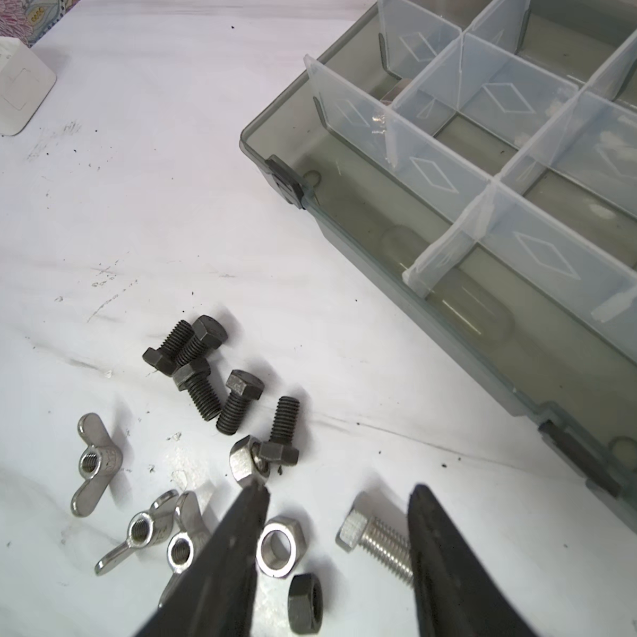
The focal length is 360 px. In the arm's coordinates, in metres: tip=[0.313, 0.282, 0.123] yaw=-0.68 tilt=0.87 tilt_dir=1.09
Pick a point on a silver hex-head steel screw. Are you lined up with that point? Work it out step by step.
Silver hex-head steel screw: at (365, 537)
Going straight down, the gripper lands at: (376, 476)
Gap right in the image: about -0.005 m
Gap up in the image: about -0.024 m
Image right, in the arm's axes = (cos(yaw), sin(yaw)) = (cos(-0.68), sin(-0.68)) = (0.778, -0.629)
Image up, in the arm's axes = (-sin(yaw), cos(yaw)) = (0.629, 0.778)
Move = gap right * image right + gap up * image up = -0.005 * (0.778, -0.629) + (-0.024) * (0.629, 0.778) = (-0.019, -0.016) m
Goal = tip + move = (0.313, 0.282) + (-0.019, -0.016) = (0.294, 0.266) m
Distance to move = sqrt((-0.019)^2 + (-0.016)^2) = 0.025 m
Lined up (within 0.02 m)? 0.025 >= 0.02, so no
